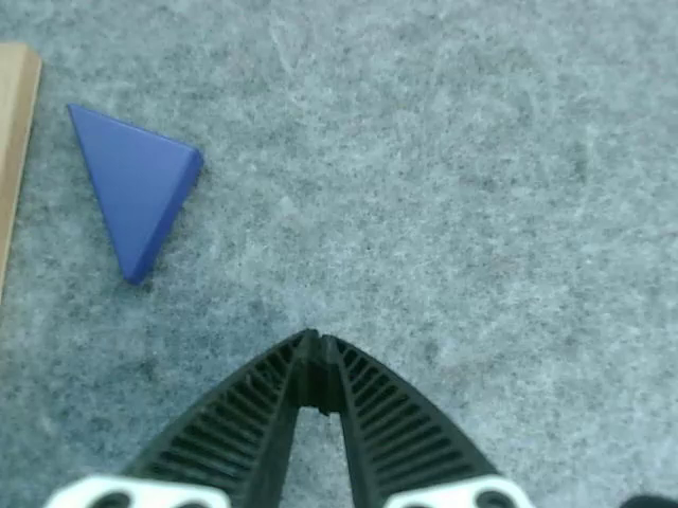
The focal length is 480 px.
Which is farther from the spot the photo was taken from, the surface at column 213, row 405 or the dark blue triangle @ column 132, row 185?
The dark blue triangle @ column 132, row 185 is farther.
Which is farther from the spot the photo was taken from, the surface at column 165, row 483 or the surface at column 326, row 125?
The surface at column 326, row 125 is farther.
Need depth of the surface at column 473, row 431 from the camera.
Around 138 millimetres.
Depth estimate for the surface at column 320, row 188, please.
I'd say 155 millimetres.
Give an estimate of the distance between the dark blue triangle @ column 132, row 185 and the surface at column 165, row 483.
Around 99 millimetres, point to point.
